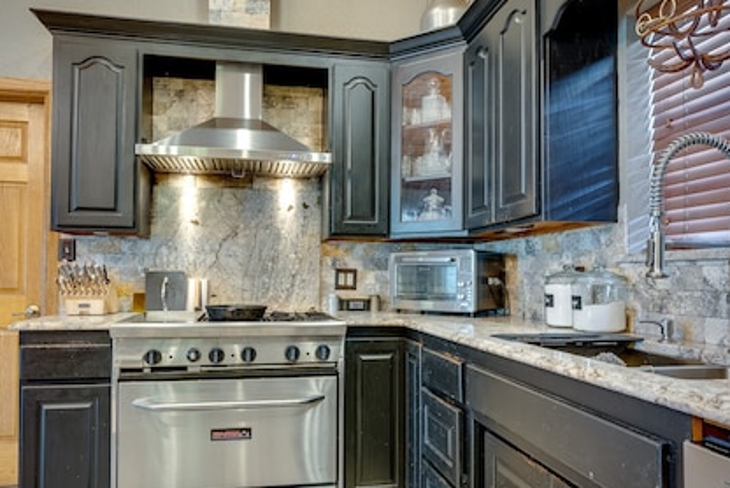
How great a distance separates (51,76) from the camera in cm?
267

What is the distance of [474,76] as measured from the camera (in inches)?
102

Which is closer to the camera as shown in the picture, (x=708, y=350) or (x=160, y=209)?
(x=708, y=350)

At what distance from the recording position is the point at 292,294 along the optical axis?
2972mm

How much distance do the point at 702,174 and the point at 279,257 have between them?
2048 mm

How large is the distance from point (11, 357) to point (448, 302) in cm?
238

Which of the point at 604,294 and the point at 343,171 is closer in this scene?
the point at 604,294

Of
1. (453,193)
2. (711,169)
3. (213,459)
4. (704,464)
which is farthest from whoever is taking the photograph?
(453,193)

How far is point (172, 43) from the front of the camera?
2.62 meters

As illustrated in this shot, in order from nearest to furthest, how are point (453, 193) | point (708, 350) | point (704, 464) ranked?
point (704, 464), point (708, 350), point (453, 193)

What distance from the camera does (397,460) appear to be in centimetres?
241

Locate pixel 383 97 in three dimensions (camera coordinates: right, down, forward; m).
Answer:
(0.10, -0.80, 2.85)

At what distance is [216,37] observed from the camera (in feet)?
8.73

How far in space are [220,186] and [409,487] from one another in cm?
188

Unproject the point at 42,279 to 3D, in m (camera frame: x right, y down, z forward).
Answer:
(-1.75, 0.20, 2.71)

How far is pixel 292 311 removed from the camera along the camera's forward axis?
2.89 meters

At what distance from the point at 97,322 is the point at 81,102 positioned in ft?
3.60

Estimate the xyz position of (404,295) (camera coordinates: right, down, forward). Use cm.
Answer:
(21, 29, 280)

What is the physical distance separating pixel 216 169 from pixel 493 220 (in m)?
1.49

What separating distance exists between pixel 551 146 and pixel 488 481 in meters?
1.26

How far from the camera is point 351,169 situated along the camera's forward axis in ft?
9.14

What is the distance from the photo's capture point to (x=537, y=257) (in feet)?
8.57
